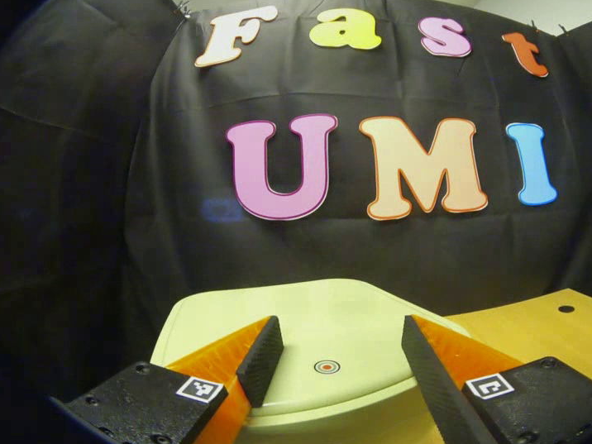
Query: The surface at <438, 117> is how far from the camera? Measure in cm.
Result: 58.3
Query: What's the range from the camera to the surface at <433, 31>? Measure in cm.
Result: 55.7
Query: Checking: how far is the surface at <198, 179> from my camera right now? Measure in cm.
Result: 70.9
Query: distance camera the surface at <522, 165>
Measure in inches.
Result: 21.2
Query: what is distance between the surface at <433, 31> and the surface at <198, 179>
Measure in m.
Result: 0.916
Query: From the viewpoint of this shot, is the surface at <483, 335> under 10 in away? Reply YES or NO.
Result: NO
